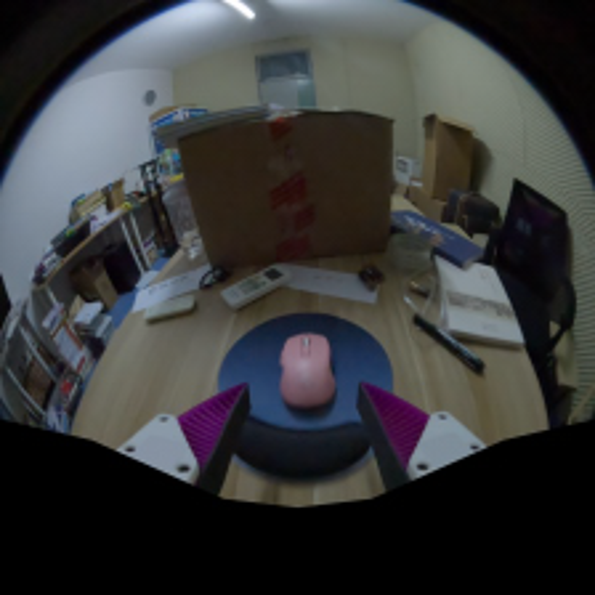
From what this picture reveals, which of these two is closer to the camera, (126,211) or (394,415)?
(394,415)

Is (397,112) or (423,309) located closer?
(423,309)

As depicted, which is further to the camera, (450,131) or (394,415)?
(450,131)

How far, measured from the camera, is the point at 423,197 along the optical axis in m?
1.84

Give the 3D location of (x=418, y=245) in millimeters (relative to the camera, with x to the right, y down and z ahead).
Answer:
(256, -109, 440)

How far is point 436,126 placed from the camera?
1.21 meters

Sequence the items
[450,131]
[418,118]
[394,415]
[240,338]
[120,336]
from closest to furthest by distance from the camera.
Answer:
[394,415] → [240,338] → [120,336] → [450,131] → [418,118]

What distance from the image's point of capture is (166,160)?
2490mm

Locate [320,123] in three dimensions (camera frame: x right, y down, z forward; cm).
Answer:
(4.0, -31.2, 33.0)

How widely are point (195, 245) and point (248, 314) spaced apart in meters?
0.33

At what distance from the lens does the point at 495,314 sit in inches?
11.78

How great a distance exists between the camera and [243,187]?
405mm

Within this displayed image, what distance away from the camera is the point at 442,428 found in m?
0.08

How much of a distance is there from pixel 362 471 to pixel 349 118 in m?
0.53

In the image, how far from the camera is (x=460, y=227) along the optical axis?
4.393 feet

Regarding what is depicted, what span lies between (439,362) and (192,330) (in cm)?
40.1

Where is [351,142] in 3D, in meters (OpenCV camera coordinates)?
(0.100, -0.287, 0.352)

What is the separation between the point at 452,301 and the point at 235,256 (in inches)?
17.89

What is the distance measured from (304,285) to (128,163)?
365.0cm

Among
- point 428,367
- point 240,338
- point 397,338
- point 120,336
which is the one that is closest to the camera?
point 428,367

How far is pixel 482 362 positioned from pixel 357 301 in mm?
238

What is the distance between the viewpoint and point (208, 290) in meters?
0.47

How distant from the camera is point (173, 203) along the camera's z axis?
0.50 metres
